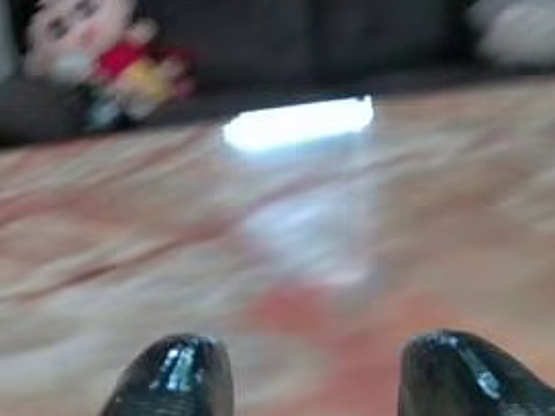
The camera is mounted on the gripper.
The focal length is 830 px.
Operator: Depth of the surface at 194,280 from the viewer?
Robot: About 19.6 inches.
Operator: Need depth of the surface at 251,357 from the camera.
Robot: About 15.8 inches.
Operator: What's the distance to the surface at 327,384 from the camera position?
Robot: About 14.6 inches.
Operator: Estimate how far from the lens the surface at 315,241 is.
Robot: About 21.2 inches.
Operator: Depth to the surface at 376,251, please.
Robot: About 20.4 inches.
